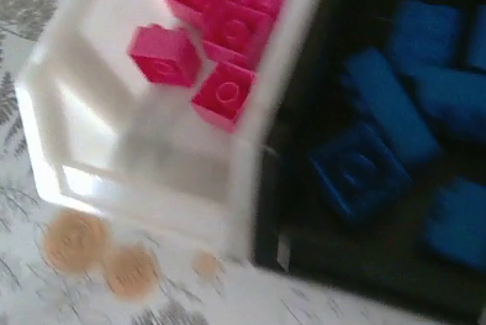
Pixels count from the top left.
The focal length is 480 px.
Which side of the pink brick located at (238, 31), right or left from the camera's view, can a gripper come in from sideways with no risk of bumping the blue brick located at (362, 176)? left
To slide the pink brick located at (238, 31) horizontally in the image until it touches the pink lego located at (164, 53), which way does the pink brick located at (238, 31) move, left or right? left
If a detector's box for the pink lego located at (164, 53) landed squarely on the blue brick located at (362, 176), is the box displaced to the right or left of where it belongs? right
After applying np.flipud to the image, which would appear higher, the blue brick located at (362, 176) or the pink lego located at (164, 53)? the blue brick
